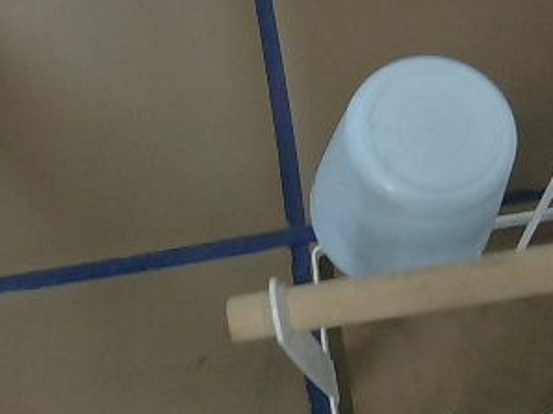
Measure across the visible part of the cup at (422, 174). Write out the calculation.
Actual size ~ 6.1 cm
Opposite edges: (328, 143), (499, 200)
Size in the image = sqrt((499 - 328)**2 + (200 - 143)**2) = 180 px
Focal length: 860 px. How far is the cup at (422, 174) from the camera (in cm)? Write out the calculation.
Distance from the camera = focal length * actual size / size in the image = 860 * 6.1 / 180 = 29.1 cm
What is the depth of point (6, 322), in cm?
45.4
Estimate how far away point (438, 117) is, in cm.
28.4
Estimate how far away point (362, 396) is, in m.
0.41
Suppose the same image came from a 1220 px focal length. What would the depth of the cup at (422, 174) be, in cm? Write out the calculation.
Distance from the camera = focal length * actual size / size in the image = 1220 * 6.1 / 180 = 41.3 cm
